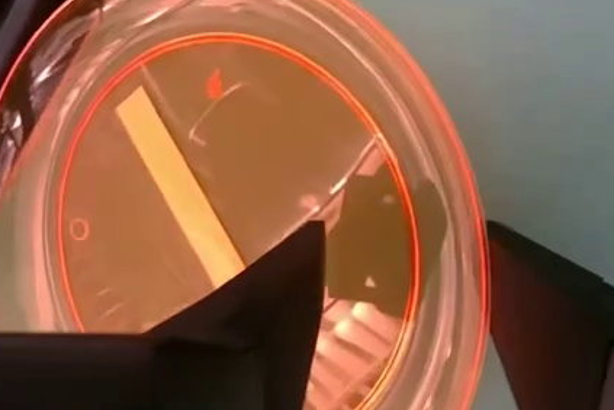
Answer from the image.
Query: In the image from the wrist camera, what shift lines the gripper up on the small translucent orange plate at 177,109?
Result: left 5.5 cm / up 2.6 cm
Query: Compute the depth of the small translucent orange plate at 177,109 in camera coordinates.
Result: 11.9 cm
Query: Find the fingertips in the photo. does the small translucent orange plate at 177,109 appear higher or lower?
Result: higher
